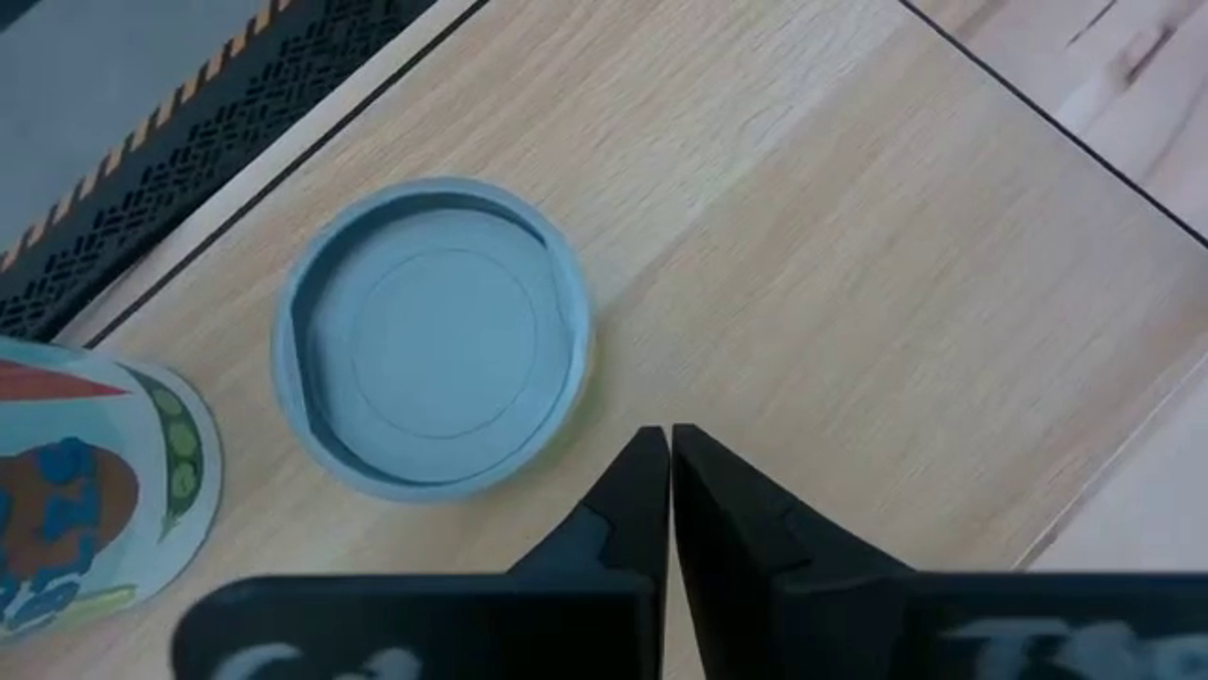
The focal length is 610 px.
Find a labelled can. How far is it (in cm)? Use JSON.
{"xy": [110, 459], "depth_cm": 11.9}
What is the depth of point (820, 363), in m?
0.15
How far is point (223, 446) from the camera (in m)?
0.15
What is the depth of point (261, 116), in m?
0.53
